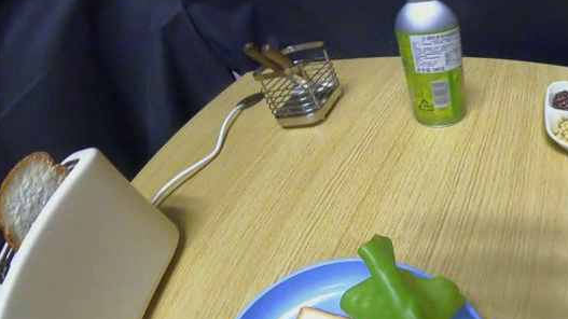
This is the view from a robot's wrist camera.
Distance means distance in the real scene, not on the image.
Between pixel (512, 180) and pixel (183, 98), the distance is 39 in.
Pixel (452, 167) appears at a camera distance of 13 in.
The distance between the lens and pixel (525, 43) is 19 in.
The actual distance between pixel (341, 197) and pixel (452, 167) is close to 5 in.
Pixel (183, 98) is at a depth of 42 in.
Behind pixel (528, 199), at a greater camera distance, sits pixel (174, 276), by 5 in.
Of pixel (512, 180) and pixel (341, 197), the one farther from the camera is pixel (341, 197).
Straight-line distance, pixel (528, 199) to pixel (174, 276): 15 in.
